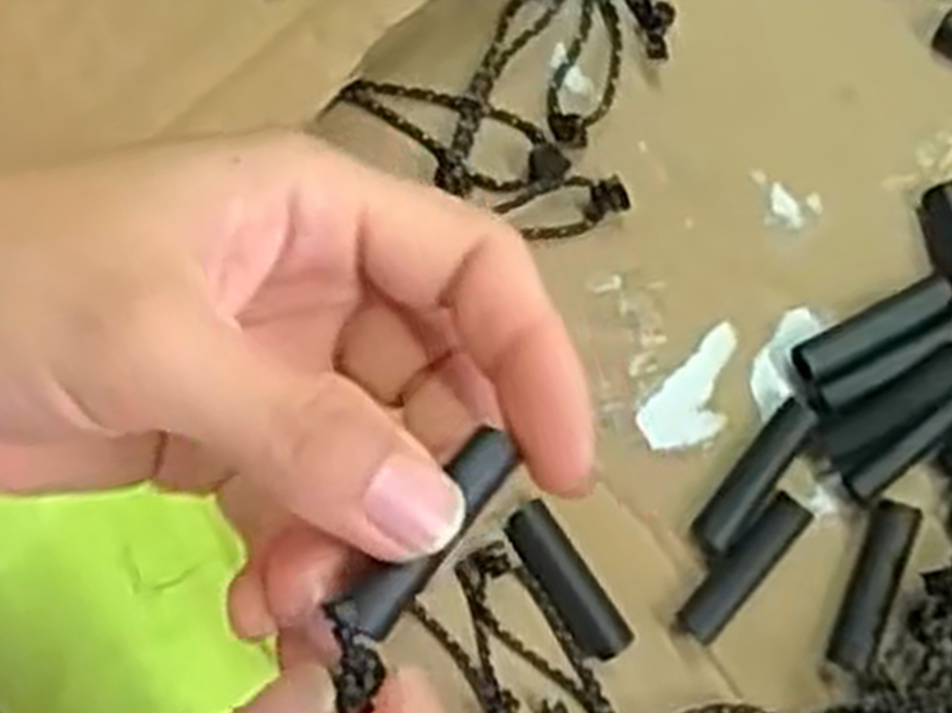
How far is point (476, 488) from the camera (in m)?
0.220
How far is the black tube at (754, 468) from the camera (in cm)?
32.7
